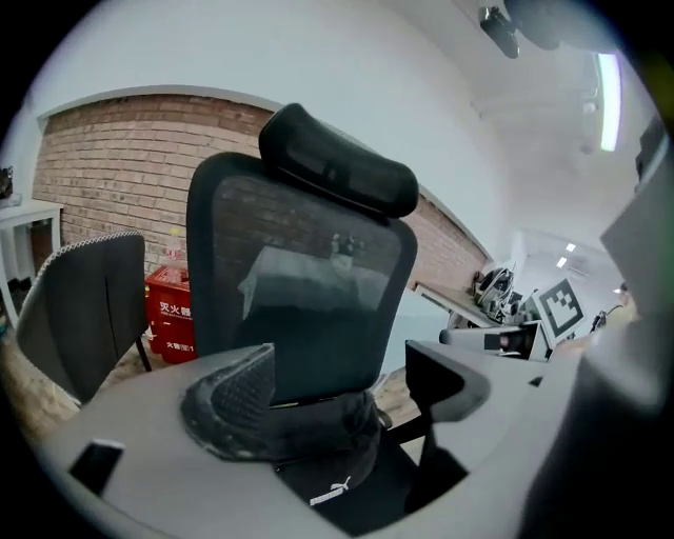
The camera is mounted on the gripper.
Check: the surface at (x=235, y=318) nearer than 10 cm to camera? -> No
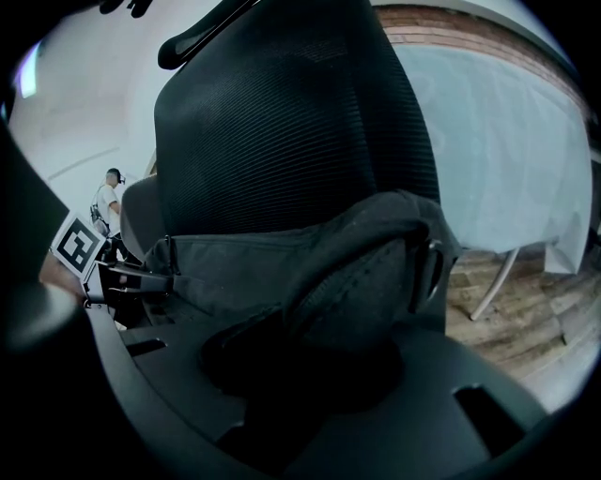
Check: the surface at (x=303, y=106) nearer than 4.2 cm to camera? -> No
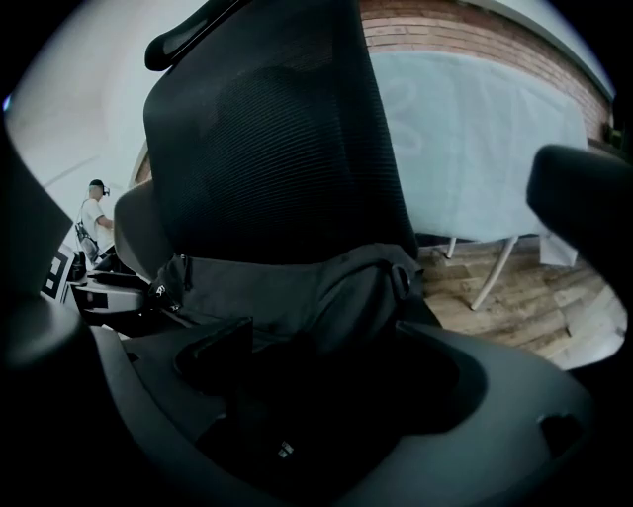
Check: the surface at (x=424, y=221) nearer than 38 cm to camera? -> Yes
